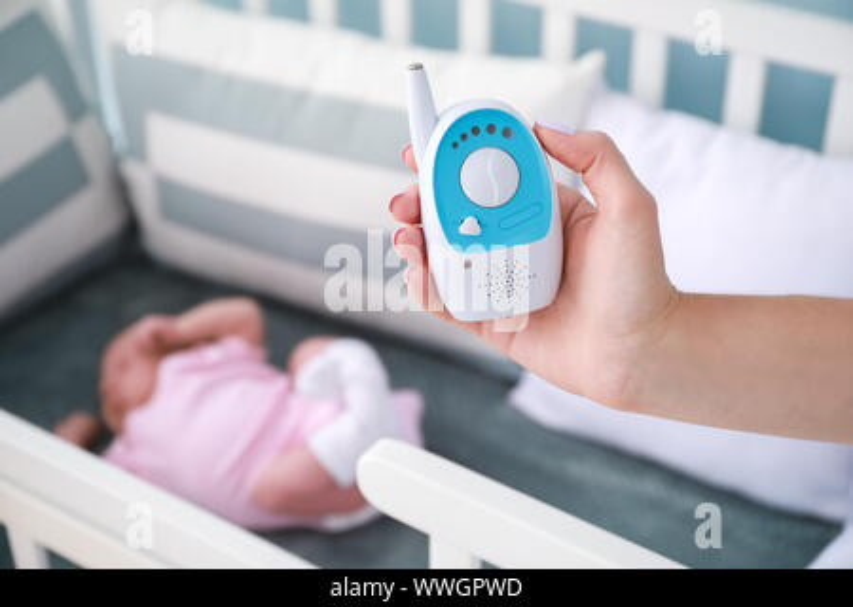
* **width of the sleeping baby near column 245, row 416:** 0.2 metres.
